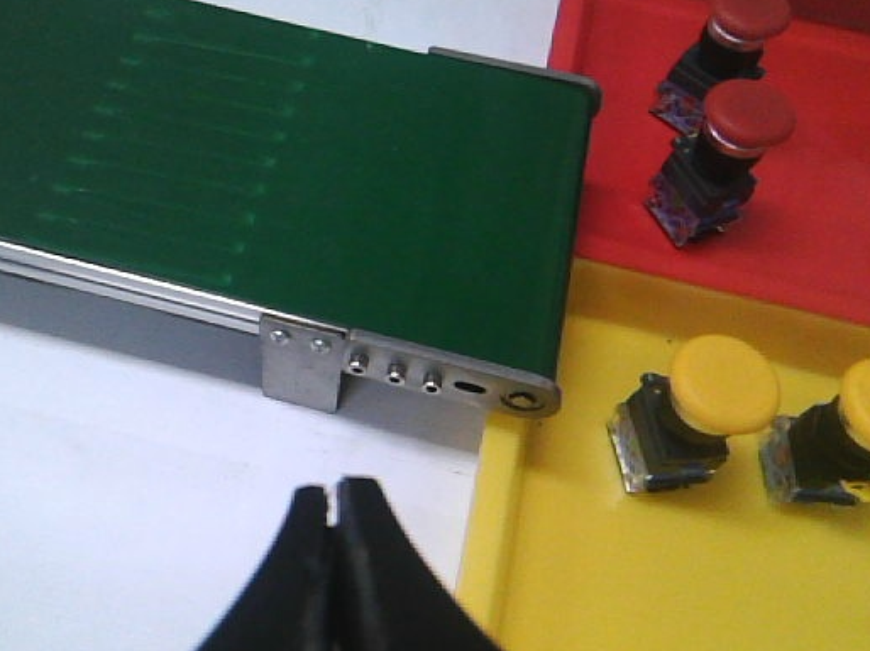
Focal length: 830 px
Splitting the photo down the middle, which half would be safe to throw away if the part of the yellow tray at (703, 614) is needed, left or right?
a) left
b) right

a

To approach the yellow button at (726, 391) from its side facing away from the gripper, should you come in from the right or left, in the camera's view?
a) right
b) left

a

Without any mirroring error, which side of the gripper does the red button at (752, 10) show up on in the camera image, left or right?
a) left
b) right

b

